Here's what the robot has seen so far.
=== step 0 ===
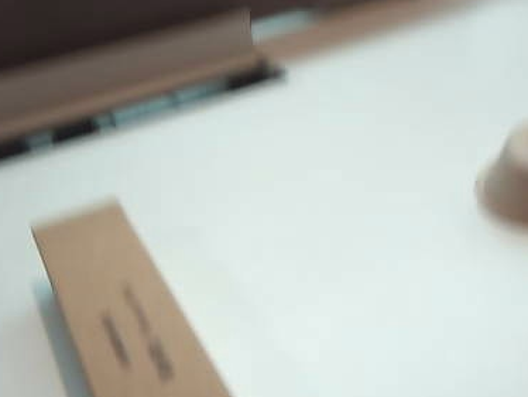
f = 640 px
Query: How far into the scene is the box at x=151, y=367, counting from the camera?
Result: 35.1 centimetres.
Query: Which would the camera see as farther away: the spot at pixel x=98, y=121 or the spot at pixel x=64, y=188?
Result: The spot at pixel x=98, y=121.
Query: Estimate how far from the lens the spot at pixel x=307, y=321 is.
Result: 45.9 centimetres.
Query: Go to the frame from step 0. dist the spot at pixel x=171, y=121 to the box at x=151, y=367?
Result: 41.0 centimetres.
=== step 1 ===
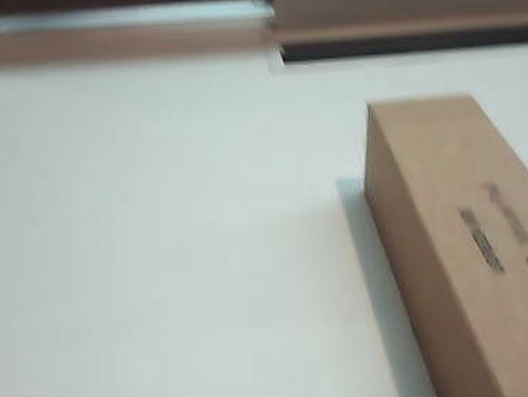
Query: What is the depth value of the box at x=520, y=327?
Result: 24.3 centimetres.
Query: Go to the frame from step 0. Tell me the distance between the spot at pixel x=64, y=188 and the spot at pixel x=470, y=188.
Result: 38.2 centimetres.
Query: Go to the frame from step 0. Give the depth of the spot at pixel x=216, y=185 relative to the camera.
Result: 60.9 centimetres.
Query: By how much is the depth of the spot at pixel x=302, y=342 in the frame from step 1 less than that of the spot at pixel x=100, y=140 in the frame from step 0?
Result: 36.6 centimetres.
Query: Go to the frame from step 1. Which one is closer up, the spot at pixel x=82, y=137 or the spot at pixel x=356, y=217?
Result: The spot at pixel x=356, y=217.
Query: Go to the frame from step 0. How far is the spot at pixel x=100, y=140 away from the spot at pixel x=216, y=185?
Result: 16.4 centimetres.
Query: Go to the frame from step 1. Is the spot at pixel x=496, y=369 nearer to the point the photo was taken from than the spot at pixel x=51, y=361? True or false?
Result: True.
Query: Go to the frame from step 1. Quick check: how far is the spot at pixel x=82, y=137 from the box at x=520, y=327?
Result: 38.1 centimetres.
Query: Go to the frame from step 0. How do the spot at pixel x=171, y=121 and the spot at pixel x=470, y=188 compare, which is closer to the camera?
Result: The spot at pixel x=470, y=188.
